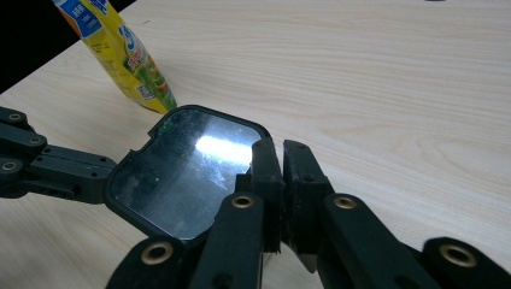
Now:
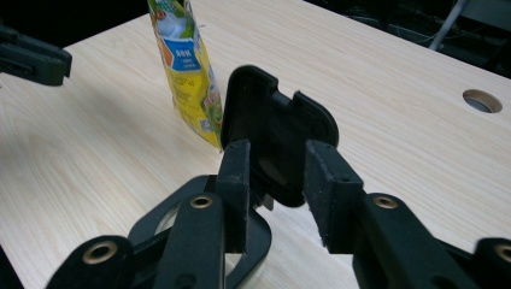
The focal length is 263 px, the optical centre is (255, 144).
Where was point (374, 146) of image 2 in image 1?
[328, 66]
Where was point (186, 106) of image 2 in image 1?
[118, 77]
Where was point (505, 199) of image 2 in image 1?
[478, 69]
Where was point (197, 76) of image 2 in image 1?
[106, 35]
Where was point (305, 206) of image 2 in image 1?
hidden
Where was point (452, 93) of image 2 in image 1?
out of view
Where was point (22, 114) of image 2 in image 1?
out of view
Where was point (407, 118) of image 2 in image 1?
[360, 31]
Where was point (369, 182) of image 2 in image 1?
[327, 98]
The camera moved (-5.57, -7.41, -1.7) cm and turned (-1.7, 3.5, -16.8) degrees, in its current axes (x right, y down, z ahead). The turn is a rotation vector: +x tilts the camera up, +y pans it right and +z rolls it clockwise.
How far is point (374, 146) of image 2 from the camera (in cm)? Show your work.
Same point in image 1: (328, 66)
Lens distortion: small
Without the rotation = (328, 66) rotated by (1.7, -3.5, 16.8) degrees = (332, 81)
Shift in y = 81 - 146 = -65 px
Pixels from centre = 81 - 144 = -63 px
Depth = (focal length · move down - pixels from centre · move ahead) / shift = (263 · (-7.41) - (-63) · (-1.7)) / (-65) = (-1948.83 - 107.1) / (-65) = -2055.93 / (-65) = 31.6 cm
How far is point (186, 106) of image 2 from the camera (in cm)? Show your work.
Same point in image 1: (118, 77)
Lens distortion: small
Without the rotation = (118, 77) rotated by (1.7, -3.5, 16.8) degrees = (123, 26)
Shift in y = 26 - 106 = -80 px
Pixels from centre = 26 - 144 = -118 px
Depth = (focal length · move down - pixels from centre · move ahead) / shift = (263 · (-7.41) - (-118) · (-1.7)) / (-80) = (-1948.83 - 200.6) / (-80) = -2149.43 / (-80) = 26.9 cm
